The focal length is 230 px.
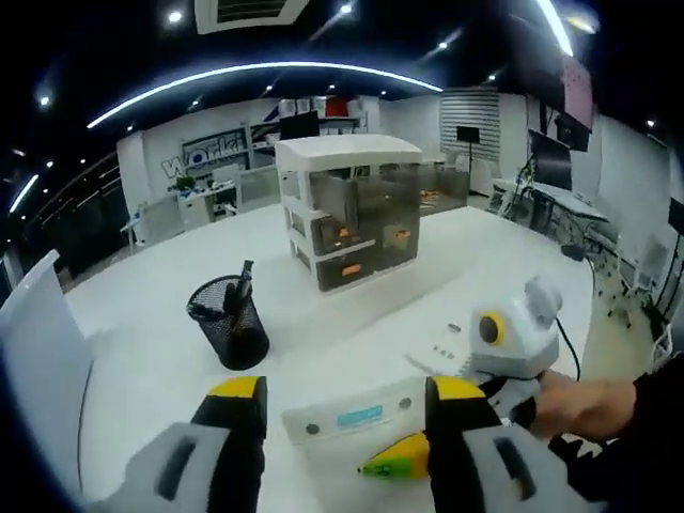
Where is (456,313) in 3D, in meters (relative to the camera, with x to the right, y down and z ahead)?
(0.173, 0.065, 0.318)

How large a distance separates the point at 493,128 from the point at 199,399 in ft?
17.791

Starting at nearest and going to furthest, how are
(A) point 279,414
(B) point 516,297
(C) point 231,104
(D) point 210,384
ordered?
(B) point 516,297, (A) point 279,414, (D) point 210,384, (C) point 231,104

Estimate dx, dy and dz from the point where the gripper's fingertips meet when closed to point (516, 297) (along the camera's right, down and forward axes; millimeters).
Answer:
(132, -31, 10)

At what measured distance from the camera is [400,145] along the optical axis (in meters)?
0.353

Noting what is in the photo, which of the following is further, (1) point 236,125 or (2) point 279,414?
(1) point 236,125

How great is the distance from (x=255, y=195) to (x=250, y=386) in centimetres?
201.0

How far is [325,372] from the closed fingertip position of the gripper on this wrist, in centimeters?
15.2

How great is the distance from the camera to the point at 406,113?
15.205 ft

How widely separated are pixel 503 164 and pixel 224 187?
4980 mm

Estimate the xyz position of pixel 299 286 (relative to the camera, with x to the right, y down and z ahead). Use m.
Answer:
(-0.086, 0.028, 0.412)

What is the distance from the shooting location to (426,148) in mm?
4686

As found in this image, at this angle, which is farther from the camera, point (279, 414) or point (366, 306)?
point (366, 306)

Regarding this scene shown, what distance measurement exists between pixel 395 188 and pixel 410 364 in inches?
8.19

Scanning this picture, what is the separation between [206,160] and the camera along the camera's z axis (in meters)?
3.712

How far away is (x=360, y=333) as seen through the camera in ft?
1.006

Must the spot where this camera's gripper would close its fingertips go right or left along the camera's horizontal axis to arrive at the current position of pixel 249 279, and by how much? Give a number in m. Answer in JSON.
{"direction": "left", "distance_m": 0.100}

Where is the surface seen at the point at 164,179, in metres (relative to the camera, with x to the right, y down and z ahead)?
(-3.932, -2.005, 3.367)

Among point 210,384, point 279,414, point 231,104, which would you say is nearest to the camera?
point 279,414

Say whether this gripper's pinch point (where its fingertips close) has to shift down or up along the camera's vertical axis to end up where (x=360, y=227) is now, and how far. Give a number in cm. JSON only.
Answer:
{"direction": "up", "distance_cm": 9.6}

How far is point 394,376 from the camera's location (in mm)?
242

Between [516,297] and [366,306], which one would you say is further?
[366,306]

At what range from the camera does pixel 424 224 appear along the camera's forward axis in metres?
0.642

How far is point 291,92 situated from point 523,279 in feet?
18.273

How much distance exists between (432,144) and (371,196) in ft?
18.548

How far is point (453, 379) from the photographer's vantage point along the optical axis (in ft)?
0.298

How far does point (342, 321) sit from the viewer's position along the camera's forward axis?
1.085 ft
